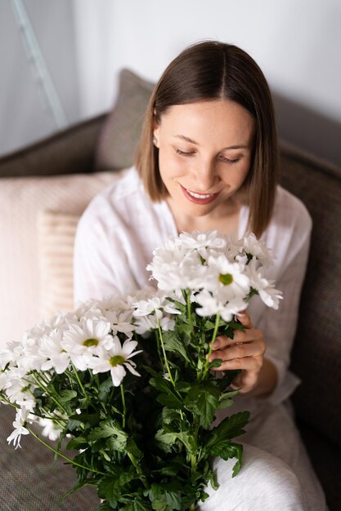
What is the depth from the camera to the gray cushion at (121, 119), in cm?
165.8
